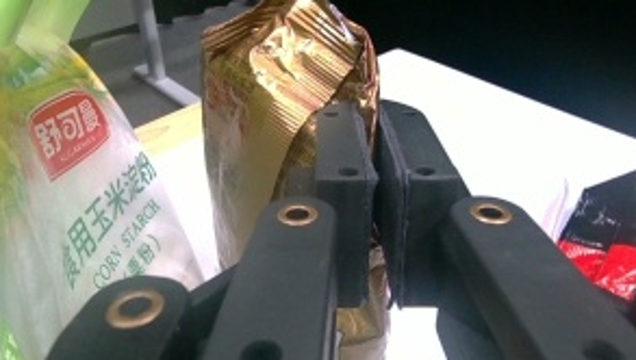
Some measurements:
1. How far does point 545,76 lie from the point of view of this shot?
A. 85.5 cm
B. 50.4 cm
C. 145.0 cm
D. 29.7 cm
A.
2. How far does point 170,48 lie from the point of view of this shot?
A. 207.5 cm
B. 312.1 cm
A.
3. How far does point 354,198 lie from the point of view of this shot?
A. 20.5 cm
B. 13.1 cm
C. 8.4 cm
C.
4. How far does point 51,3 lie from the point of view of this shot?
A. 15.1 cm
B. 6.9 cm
A.
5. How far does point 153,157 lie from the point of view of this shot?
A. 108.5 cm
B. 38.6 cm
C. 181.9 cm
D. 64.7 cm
B.
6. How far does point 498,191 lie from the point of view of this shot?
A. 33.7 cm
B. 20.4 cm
A.
